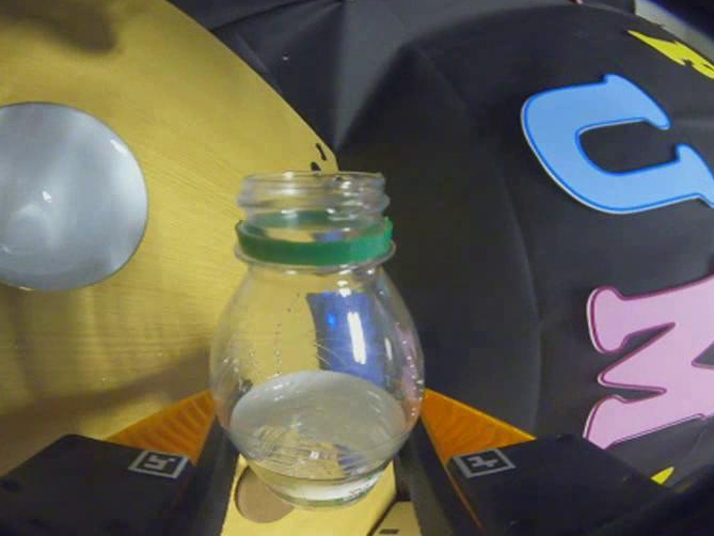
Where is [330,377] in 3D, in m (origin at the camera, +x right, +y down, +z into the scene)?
(-0.006, 0.030, 0.083)

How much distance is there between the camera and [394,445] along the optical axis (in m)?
0.093

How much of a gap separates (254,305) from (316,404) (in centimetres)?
3.3

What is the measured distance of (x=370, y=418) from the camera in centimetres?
8.7

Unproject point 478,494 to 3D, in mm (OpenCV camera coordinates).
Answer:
(30, 57, 61)

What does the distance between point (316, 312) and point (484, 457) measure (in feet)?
0.209

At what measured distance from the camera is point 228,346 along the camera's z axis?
0.283 ft

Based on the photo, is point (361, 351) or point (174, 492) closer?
point (174, 492)

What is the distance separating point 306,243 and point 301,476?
0.078 metres

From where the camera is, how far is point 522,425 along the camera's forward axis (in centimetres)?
46.7

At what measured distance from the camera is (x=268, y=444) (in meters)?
0.084

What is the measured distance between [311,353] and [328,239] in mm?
31

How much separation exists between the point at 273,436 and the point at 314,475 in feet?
0.070

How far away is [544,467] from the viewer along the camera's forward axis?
0.221 feet

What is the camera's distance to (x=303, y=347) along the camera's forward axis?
81 mm

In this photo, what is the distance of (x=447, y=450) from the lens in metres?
0.087

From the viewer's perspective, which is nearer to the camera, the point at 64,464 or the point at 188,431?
the point at 64,464

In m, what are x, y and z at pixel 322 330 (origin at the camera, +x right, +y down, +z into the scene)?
(-0.008, 0.017, 0.082)

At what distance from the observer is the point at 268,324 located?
0.081 meters

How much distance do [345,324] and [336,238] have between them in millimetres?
23

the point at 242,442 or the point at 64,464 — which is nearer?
the point at 64,464
